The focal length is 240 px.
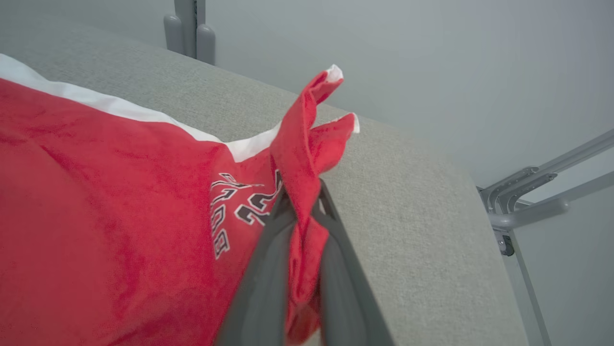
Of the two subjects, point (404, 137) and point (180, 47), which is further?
point (180, 47)

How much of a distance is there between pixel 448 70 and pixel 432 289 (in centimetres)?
49.7

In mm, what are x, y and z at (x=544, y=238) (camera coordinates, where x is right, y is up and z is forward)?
(693, -200, 636)

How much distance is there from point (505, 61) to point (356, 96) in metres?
0.32

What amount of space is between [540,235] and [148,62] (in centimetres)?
99.6

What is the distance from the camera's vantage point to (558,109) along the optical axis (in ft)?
1.78

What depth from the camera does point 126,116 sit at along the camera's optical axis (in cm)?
17.0

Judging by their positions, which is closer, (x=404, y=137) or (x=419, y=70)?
(x=404, y=137)

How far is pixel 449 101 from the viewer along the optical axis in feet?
1.88

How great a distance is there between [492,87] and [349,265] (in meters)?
0.66

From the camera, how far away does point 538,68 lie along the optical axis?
476mm

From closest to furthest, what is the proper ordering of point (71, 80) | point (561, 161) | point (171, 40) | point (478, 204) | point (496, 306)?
point (71, 80) < point (496, 306) < point (478, 204) < point (171, 40) < point (561, 161)

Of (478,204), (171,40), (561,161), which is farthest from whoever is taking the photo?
(561,161)

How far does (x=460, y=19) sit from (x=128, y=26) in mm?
702

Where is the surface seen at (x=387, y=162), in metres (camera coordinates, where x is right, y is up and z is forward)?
(0.096, 0.008, 0.269)

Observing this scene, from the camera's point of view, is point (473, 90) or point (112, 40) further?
point (473, 90)

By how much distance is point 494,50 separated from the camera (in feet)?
1.52

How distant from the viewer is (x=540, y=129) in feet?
1.96

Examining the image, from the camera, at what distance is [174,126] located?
175mm

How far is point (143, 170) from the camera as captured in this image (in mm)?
156

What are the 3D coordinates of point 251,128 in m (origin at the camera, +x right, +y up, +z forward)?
(-0.052, 0.040, 0.226)

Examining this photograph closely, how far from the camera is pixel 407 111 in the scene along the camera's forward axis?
616 mm

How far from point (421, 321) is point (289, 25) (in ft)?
1.74
